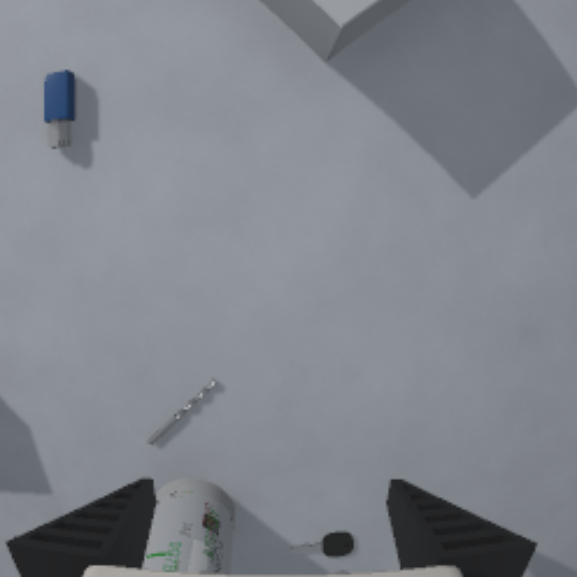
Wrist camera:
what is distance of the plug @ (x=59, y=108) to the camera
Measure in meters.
About 0.210 m.
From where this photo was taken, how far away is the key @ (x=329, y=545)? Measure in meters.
About 0.286 m.
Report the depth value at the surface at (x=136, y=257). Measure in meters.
About 0.241 m.
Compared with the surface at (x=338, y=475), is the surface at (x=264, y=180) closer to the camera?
Yep.
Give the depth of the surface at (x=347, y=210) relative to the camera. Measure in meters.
About 0.242 m.
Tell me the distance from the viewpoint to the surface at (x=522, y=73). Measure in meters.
About 0.228 m.
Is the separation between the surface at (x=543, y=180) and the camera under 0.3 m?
Yep.
